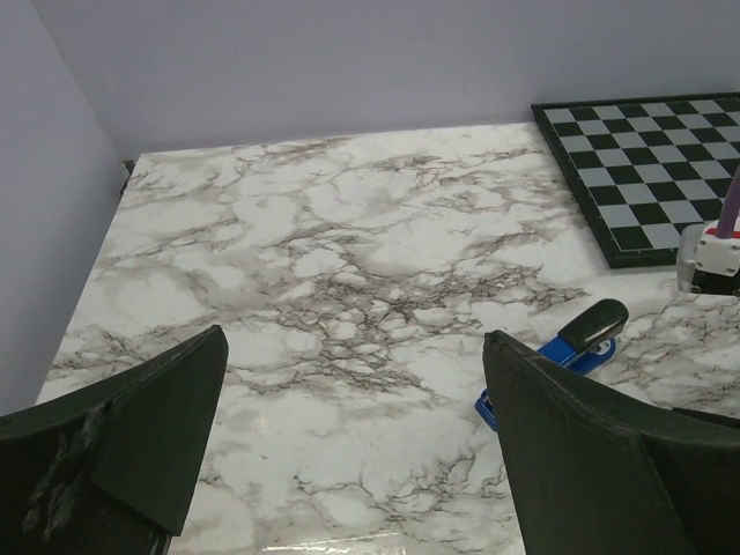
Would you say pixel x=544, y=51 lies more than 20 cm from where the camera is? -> Yes
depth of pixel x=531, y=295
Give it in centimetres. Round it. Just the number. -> 47
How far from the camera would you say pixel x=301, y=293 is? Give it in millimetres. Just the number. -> 487
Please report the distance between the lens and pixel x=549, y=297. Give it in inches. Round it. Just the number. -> 18
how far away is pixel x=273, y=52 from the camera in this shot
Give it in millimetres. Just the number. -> 584
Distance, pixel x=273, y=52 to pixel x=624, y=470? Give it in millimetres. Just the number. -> 635
